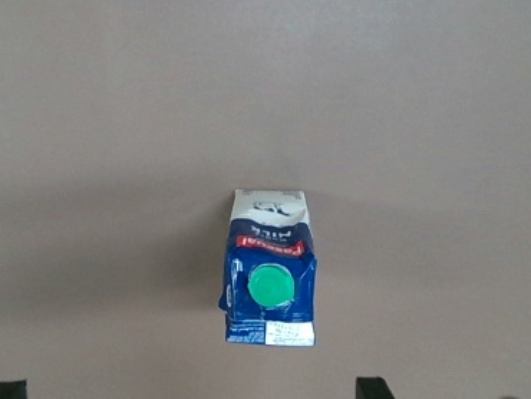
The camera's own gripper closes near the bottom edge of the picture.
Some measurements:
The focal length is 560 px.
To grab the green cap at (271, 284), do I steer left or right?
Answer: I'm going with right.
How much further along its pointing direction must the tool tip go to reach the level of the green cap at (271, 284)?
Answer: 10.5in or so.
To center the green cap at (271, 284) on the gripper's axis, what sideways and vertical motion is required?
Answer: It's 1.8in right and 1.9in down in the gripper's frame.
